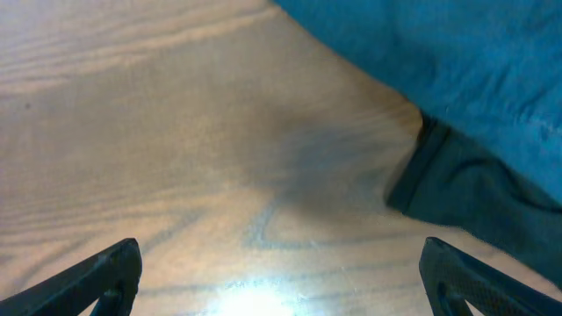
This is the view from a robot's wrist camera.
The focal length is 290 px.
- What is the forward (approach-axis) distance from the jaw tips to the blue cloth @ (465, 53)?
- The blue cloth @ (465, 53): 156 millimetres.
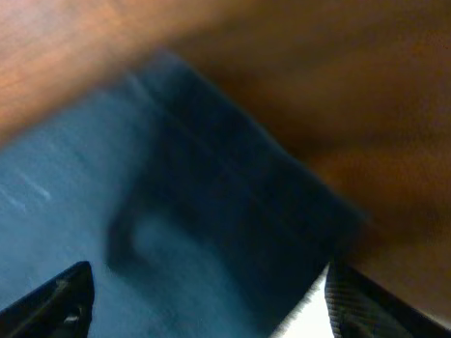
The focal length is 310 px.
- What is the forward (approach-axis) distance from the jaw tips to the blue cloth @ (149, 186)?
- The blue cloth @ (149, 186): 33 millimetres.
